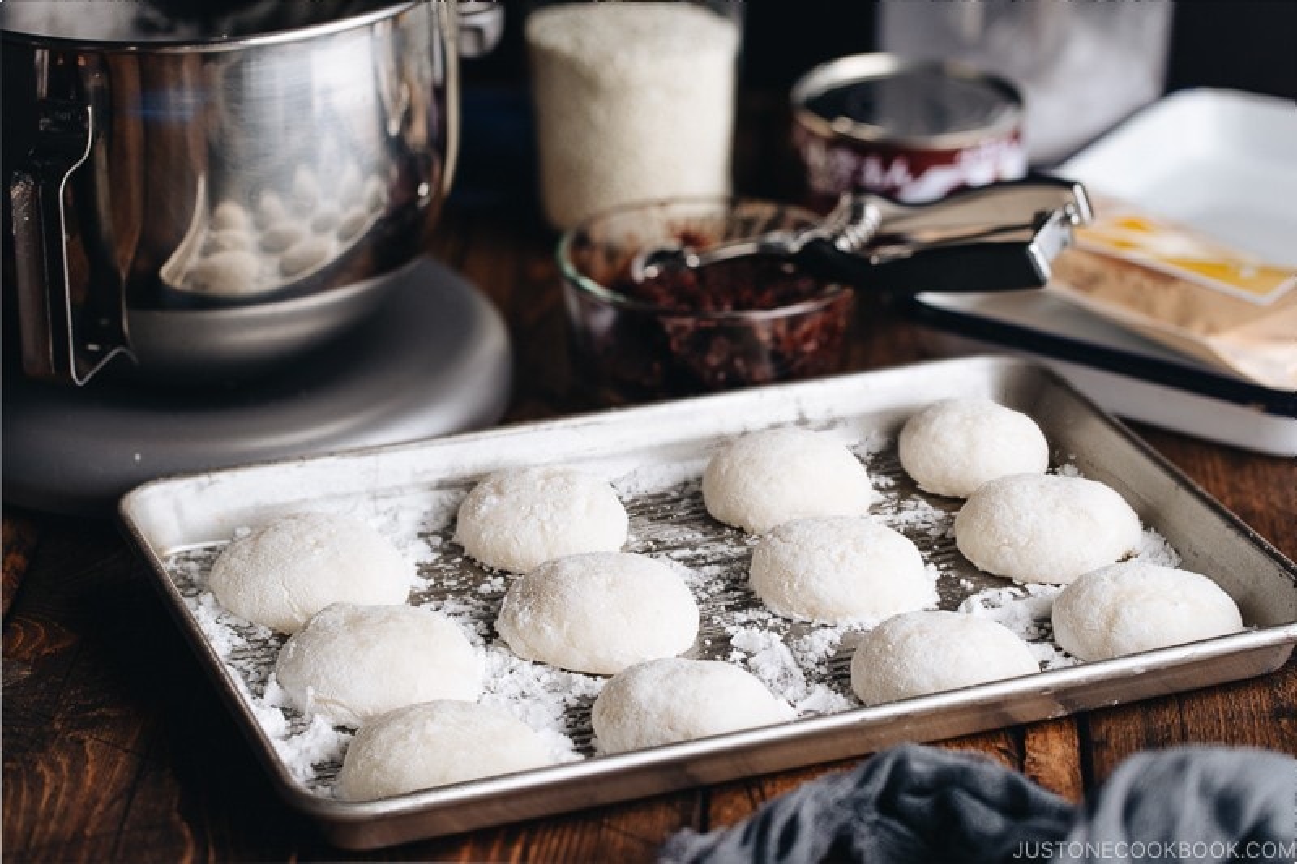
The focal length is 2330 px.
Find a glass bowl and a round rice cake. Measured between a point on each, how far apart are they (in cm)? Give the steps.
Glass bowl: pixel (694, 302), depth: about 95.5 cm
Round rice cake: pixel (436, 749), depth: about 73.8 cm
Difference across the image: about 17.6 cm
Depth difference = 95.5 - 73.8 = 21.7 cm
Total distance = sqrt(difference across the image^2 + depth difference^2) = sqrt(17.6^2 + 21.7^2) = 27.9 cm
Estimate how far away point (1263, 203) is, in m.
1.128
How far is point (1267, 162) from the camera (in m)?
1.159
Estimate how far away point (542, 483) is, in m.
0.864
